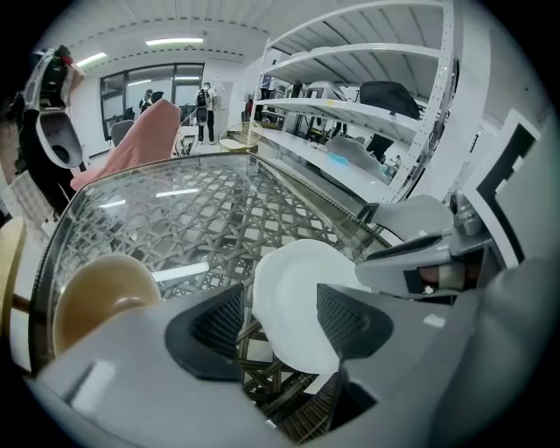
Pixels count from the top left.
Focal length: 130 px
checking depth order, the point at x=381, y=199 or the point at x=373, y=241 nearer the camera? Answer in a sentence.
The point at x=373, y=241 sits closer.
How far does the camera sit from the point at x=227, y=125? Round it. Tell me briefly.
Close to 342 cm.
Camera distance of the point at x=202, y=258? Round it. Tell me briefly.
Roughly 15 cm.
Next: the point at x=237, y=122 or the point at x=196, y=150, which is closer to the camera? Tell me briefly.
The point at x=196, y=150, it seems.
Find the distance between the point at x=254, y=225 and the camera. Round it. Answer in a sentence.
It's 22 cm away.
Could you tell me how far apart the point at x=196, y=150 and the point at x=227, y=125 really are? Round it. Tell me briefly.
Roughly 173 cm in a straight line.
